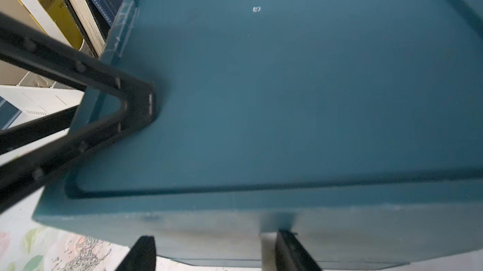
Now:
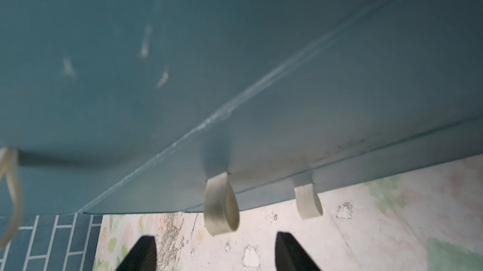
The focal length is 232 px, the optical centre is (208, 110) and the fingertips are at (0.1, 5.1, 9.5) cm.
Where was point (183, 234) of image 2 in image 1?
[105, 266]
